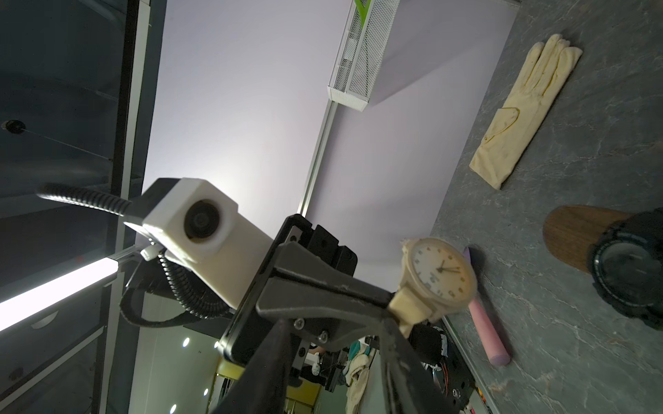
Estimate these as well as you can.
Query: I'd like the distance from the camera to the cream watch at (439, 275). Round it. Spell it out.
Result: ten centimetres
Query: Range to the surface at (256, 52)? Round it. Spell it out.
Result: sixty-seven centimetres
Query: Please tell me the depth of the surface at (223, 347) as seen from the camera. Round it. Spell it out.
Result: fourteen centimetres
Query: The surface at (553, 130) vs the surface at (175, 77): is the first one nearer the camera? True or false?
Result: true
